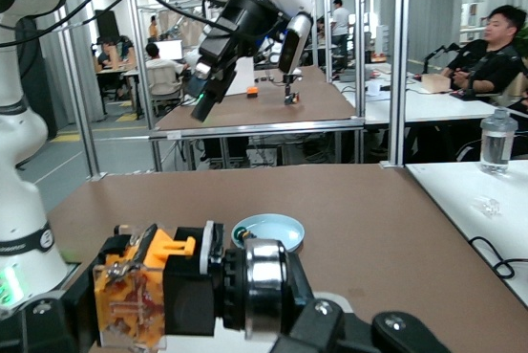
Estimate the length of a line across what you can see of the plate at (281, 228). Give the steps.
Real size ≈ 18.1 cm
Opposite edges: (233, 228), (304, 234)
Size in pixels = √((304 − 233)² + (234 − 228)²) = 71 px
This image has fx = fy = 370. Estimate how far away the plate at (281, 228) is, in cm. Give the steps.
Depth = focal length × real size / size in pixels = 370 × 18.1 / 71 = 94.3 cm
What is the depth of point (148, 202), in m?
1.214
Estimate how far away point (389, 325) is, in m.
0.101
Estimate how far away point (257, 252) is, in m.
0.132
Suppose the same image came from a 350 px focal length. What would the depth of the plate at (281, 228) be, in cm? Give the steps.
Depth = focal length × real size / size in pixels = 350 × 18.1 / 71 = 89.2 cm
